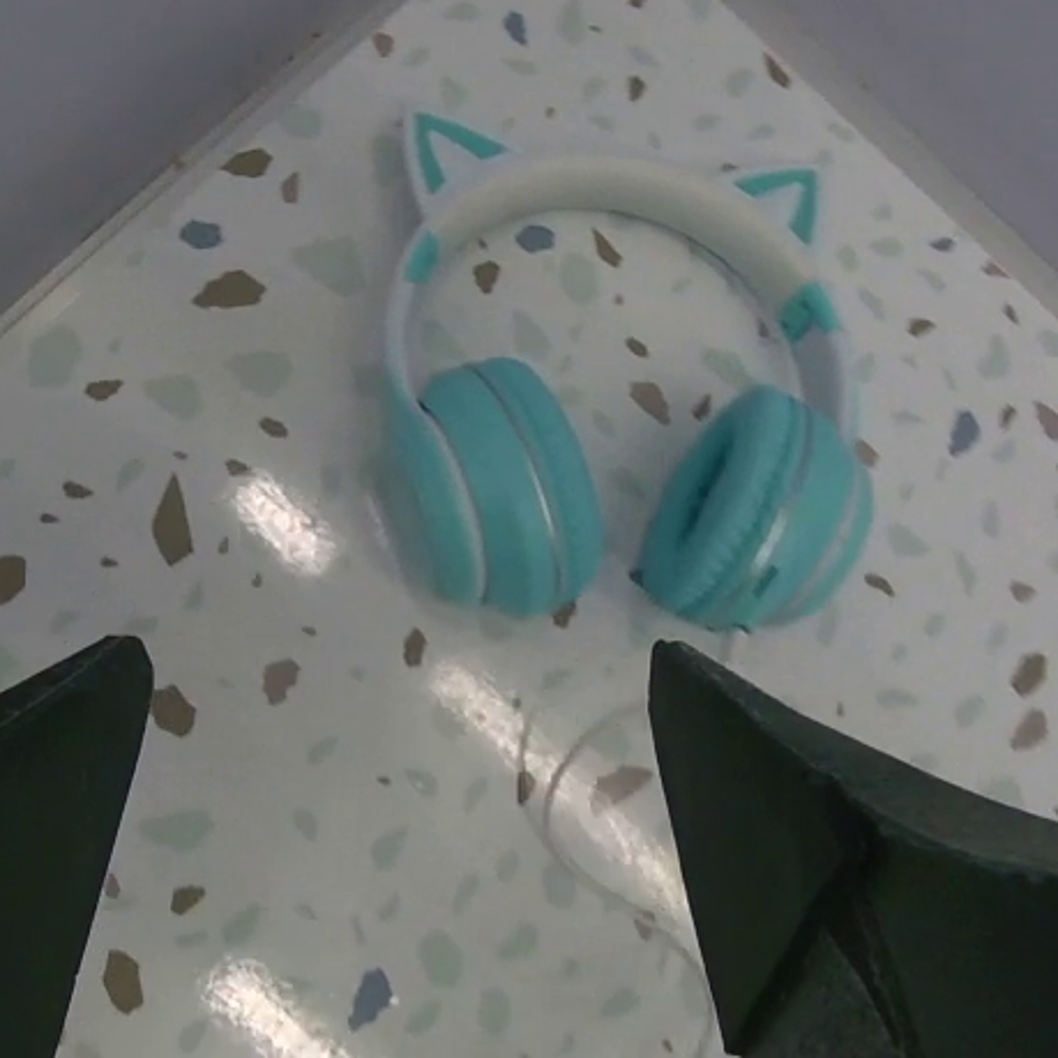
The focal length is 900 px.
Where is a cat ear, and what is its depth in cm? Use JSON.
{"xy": [443, 148], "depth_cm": 33.9}
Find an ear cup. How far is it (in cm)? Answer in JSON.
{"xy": [547, 434], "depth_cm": 27.7}
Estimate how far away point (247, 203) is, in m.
0.350
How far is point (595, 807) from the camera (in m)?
0.336
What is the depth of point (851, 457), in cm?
29.5
